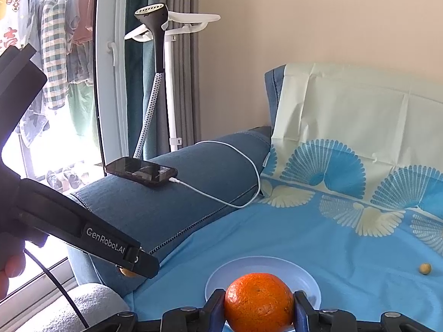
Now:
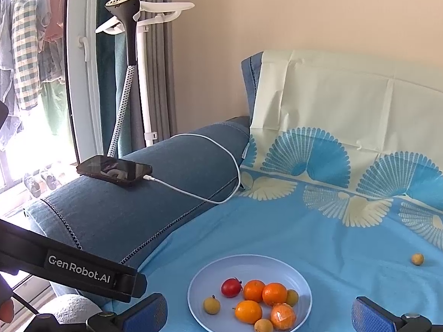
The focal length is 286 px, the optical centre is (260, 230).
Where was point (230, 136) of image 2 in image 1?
[252, 145]
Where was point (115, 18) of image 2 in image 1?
[143, 26]
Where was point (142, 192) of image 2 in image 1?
[167, 193]
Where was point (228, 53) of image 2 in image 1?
[252, 65]
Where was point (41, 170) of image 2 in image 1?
[65, 169]
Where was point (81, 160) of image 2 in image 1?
[107, 161]
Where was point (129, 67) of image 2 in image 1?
[156, 74]
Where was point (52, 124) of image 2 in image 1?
[77, 124]
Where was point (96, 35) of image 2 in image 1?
[125, 41]
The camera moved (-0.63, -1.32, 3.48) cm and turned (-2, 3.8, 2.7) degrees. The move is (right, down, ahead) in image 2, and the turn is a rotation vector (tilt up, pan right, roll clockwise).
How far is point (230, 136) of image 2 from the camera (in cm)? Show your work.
Match in image 1: (252, 145)
Lens distortion: too large to triangulate
Estimated depth: about 79.5 cm
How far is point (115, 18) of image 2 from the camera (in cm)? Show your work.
Match in image 1: (143, 26)
Lens distortion: too large to triangulate
Estimated depth: about 65.2 cm
